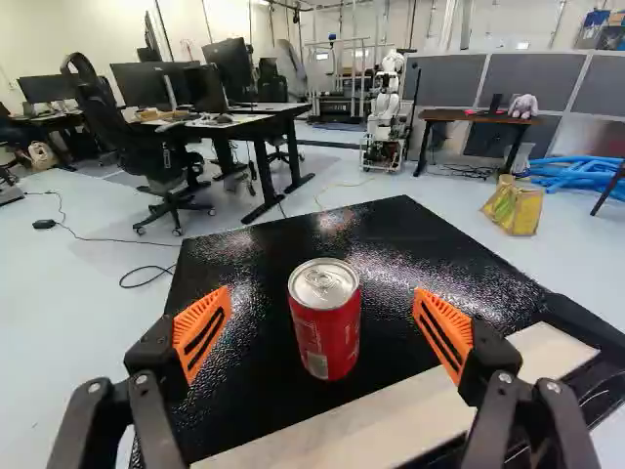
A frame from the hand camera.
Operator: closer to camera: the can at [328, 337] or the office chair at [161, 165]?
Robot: The can
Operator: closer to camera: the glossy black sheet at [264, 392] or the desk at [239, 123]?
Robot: The glossy black sheet
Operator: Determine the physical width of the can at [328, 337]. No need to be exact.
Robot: 5 centimeters
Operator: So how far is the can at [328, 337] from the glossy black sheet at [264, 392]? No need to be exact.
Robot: 9 centimeters
